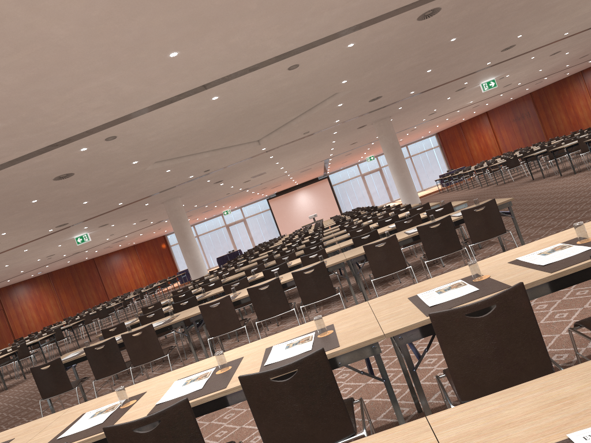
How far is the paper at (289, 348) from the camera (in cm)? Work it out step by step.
Edge pixels: (264, 364), (315, 332)
Physical size ~ 35.4 cm
Size in the image = sqrt((315 - 264)**2 + (364 - 332)**2) = 60 px
Focal length ~ 510 px
Depth = focal length * physical size / size in the image = 510 * 35.4 / 60 = 300.9 cm
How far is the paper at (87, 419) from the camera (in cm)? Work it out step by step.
Edge pixels: (57, 438), (124, 400)
Physical size ~ 46.9 cm
Size in the image = sqrt((124 - 57)**2 + (438 - 400)**2) = 77 px
Depth = focal length * physical size / size in the image = 510 * 46.9 / 77 = 310.6 cm
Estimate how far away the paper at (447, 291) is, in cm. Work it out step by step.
Edge pixels: (417, 295), (478, 289)
Physical size ~ 35.9 cm
Size in the image = sqrt((478 - 417)**2 + (295 - 289)**2) = 61 px
Depth = focal length * physical size / size in the image = 510 * 35.9 / 61 = 300.1 cm
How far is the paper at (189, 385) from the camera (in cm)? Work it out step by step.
Edge pixels: (156, 403), (215, 367)
Physical size ~ 41.7 cm
Size in the image = sqrt((215 - 156)**2 + (403 - 367)**2) = 69 px
Depth = focal length * physical size / size in the image = 510 * 41.7 / 69 = 308.2 cm
